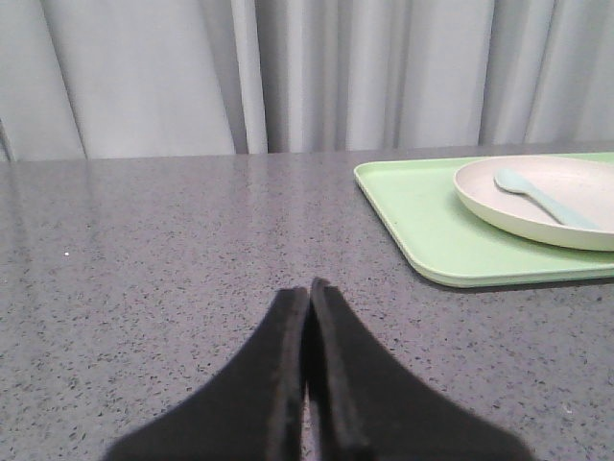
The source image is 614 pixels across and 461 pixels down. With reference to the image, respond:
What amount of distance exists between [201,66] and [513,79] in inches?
16.55

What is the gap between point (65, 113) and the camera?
1.947 feet

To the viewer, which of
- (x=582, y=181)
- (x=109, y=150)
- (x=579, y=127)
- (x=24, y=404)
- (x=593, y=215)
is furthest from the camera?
(x=579, y=127)

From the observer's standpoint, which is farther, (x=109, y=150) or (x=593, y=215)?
(x=109, y=150)

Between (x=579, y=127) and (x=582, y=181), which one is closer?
(x=582, y=181)

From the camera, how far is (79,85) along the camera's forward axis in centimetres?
58.5

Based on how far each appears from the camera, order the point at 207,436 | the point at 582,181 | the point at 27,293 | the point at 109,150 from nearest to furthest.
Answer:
the point at 207,436
the point at 27,293
the point at 582,181
the point at 109,150

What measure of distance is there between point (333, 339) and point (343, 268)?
10.53 inches

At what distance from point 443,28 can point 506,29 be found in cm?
9.1

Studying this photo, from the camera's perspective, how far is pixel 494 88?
0.669 m

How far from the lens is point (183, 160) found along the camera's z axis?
617 mm

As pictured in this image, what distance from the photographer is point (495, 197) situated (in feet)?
1.536

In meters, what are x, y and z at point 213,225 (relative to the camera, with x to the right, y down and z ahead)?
(-0.086, 0.015, 0.428)

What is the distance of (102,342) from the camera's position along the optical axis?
27.6cm

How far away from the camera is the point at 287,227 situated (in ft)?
1.383

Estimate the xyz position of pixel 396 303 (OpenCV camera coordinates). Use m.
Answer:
(0.058, 0.062, 0.309)

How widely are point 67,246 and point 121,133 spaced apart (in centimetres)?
26.1

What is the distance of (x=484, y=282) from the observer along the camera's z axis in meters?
0.317

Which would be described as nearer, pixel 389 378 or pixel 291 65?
pixel 389 378

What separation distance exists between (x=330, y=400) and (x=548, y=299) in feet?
0.955

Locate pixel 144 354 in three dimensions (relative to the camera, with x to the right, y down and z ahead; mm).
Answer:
(-92, 82, 266)

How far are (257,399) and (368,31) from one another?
0.596 metres

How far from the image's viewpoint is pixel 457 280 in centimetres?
31.6
